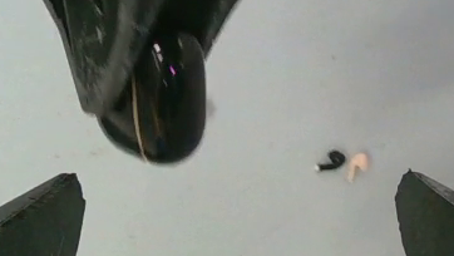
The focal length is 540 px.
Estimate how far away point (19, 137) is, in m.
0.421
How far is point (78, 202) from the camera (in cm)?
14.9
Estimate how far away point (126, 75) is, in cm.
16.2
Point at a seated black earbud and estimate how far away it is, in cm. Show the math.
Location: (153, 124)
Edges: (135, 153), (202, 50)
Apparent size = sqrt((202 - 135)^2 + (153 - 50)^2) = 123 px
True size ≈ 4.0 cm
Depth = focal length * true size / apparent size = 540 * 4.0 / 123 = 17.6 cm
